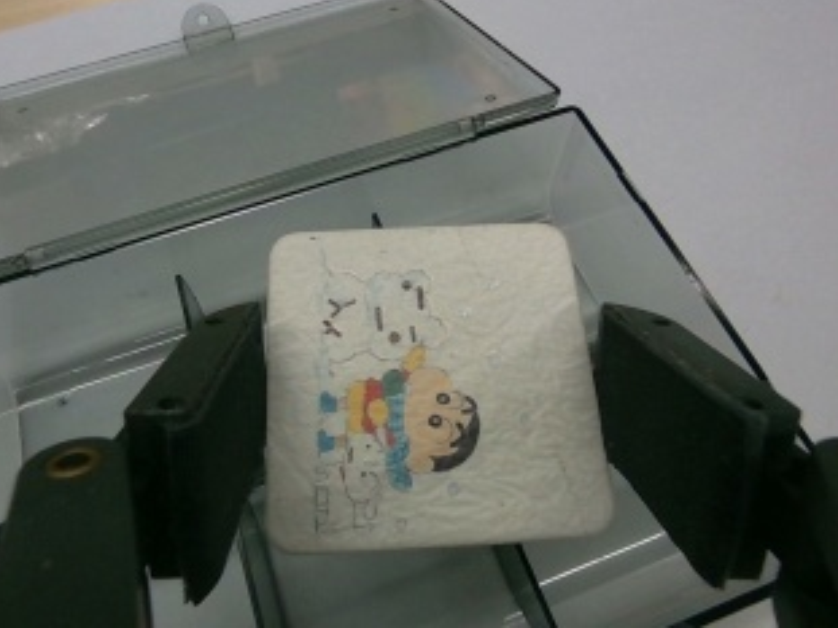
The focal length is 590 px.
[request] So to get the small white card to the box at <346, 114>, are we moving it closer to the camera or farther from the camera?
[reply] farther
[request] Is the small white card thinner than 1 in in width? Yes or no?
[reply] no
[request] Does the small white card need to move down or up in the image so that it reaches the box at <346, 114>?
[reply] up
